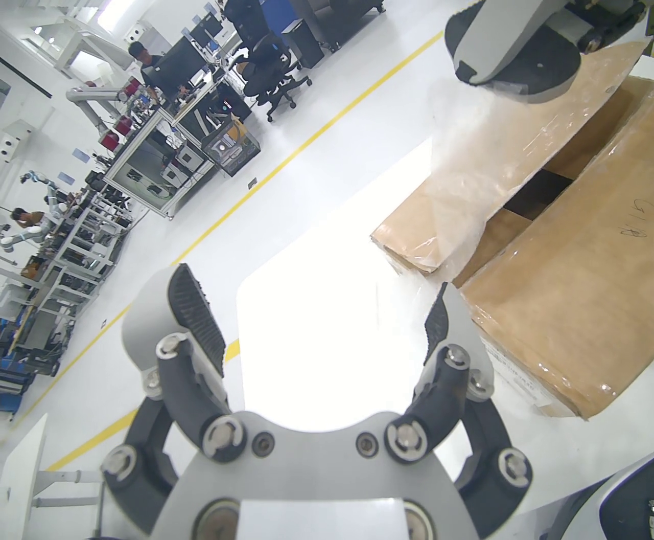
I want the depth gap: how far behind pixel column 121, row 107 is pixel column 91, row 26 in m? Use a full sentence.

How much farther pixel column 91, row 26 is than pixel column 121, row 107 from the camera: 1.35 m.

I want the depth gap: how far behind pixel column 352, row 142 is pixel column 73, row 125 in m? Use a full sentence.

How much farther pixel column 73, row 125 is than pixel column 352, row 142 from the camera: 2.54 m.

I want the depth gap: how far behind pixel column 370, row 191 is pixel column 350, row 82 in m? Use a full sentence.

How much farther pixel column 350, row 82 is than pixel column 370, row 191 from the camera: 1.82 m.

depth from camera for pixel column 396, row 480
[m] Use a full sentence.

Pixel column 396, row 480 appears at a camera distance of 0.05 m.

